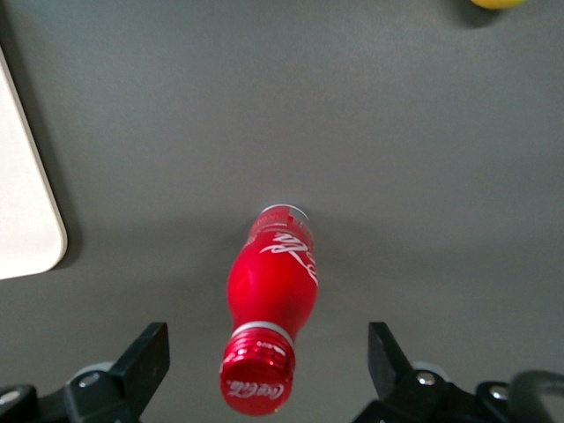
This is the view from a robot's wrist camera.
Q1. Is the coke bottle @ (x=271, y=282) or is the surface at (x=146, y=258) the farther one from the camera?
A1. The surface at (x=146, y=258) is further away.

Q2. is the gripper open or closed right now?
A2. the gripper is open, with its two fingers spread wide apart.

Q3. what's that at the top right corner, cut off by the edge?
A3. it's a yellow, rounded object, but too little of it shows to say what it is.

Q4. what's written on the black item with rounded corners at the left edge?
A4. it's white, not black, and no writing shows on it.

